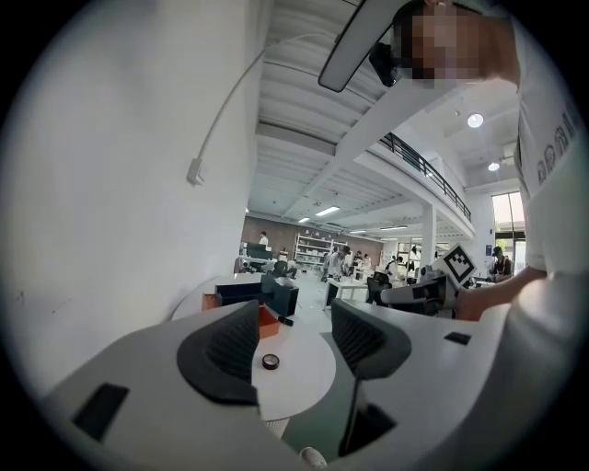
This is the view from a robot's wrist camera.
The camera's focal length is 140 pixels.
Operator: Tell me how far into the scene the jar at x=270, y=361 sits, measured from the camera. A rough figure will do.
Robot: 30 centimeters
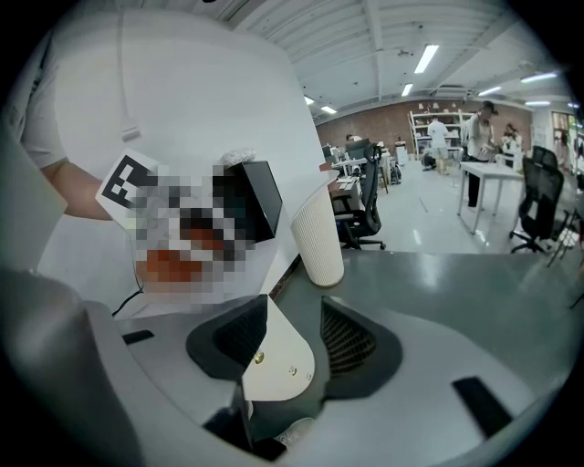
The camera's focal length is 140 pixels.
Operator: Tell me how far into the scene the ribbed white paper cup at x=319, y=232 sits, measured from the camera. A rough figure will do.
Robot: 77 centimeters
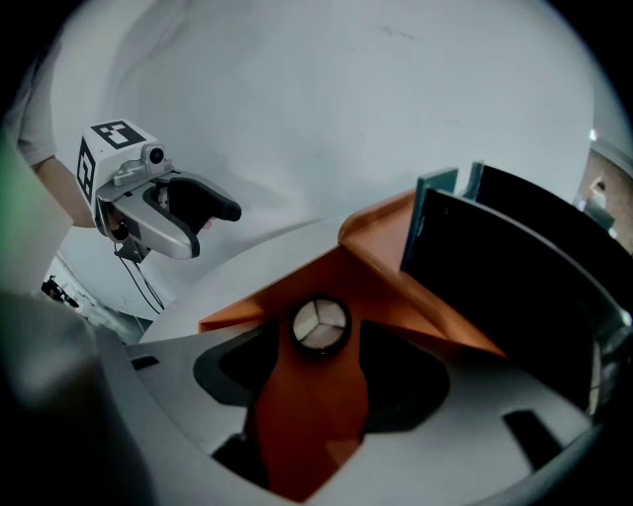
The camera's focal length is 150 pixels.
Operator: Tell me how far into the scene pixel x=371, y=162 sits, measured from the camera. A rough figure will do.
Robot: 24 centimeters
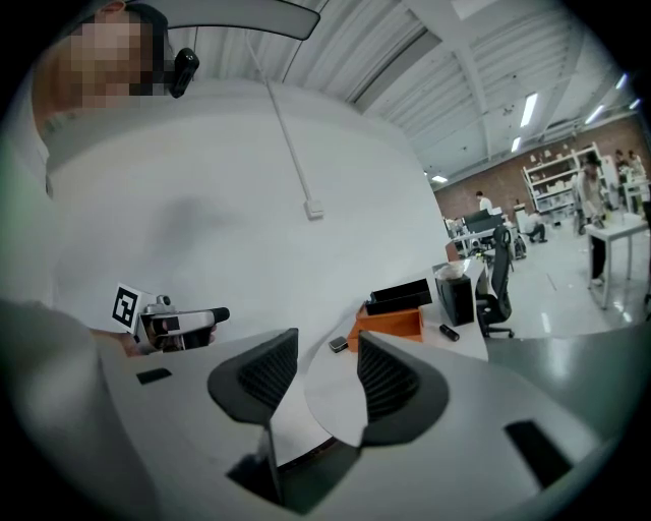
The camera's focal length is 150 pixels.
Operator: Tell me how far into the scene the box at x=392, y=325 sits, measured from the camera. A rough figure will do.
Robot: 52 centimeters
